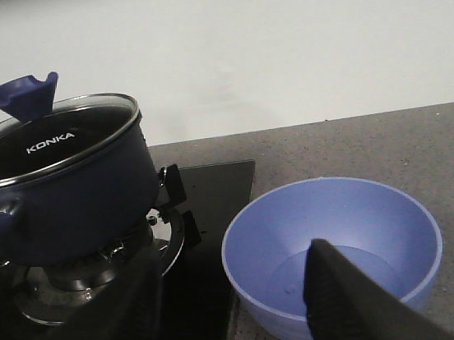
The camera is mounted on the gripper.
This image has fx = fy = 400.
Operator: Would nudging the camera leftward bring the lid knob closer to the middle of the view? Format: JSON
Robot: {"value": "yes"}
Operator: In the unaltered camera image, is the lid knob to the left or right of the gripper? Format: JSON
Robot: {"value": "left"}
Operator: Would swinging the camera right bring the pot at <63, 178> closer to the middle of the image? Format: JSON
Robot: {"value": "no"}
